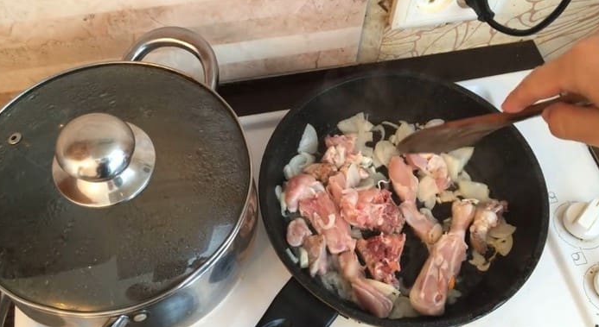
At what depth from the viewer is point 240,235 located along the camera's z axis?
0.66m

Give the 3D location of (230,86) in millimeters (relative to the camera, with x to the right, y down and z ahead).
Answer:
(-105, -117, 913)

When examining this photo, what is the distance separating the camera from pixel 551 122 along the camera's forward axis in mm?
622

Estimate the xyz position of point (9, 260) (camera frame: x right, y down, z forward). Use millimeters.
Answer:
(-283, 95, 585)

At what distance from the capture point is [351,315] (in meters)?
0.67

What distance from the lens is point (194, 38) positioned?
0.70m

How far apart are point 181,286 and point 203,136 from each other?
16 cm

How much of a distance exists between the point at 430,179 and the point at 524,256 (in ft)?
0.53

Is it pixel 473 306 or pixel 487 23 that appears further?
pixel 487 23

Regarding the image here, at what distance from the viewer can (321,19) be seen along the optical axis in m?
0.83

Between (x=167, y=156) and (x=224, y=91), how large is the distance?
1.02 feet

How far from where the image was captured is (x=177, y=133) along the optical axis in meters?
0.63

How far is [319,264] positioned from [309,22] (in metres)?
0.33

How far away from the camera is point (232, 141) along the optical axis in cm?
64

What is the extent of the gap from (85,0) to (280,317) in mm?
446

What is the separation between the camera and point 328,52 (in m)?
0.90

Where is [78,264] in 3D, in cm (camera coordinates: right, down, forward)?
(-22, 10, 59)

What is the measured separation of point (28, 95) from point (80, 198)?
0.48 ft

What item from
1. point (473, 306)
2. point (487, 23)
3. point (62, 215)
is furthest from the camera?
point (487, 23)

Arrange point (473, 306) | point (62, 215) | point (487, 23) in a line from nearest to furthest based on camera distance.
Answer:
point (62, 215) < point (473, 306) < point (487, 23)

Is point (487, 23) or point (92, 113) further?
point (487, 23)

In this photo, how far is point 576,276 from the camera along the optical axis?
78 centimetres

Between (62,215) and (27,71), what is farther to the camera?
(27,71)
